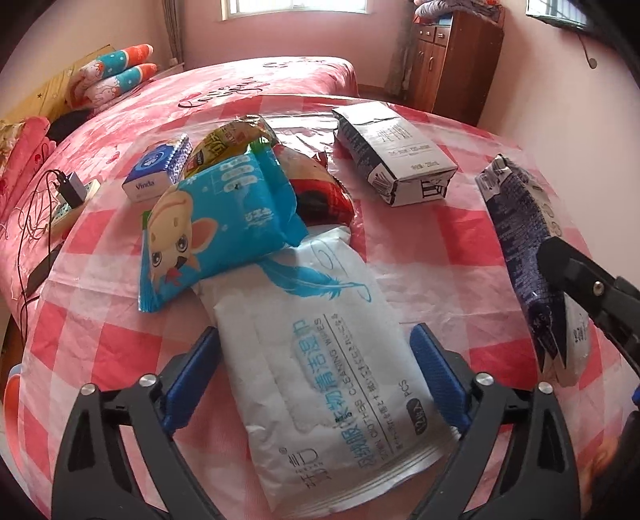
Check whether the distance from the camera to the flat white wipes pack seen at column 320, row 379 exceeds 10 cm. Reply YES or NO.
NO

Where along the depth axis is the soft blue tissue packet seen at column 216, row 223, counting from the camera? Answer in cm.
10.9 cm

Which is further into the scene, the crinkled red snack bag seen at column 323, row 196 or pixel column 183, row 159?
Pixel column 183, row 159

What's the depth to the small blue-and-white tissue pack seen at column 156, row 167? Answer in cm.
16.8 cm

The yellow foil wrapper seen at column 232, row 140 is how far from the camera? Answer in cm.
16.7 cm

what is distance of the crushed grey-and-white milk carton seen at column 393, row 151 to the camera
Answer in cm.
16.1 cm

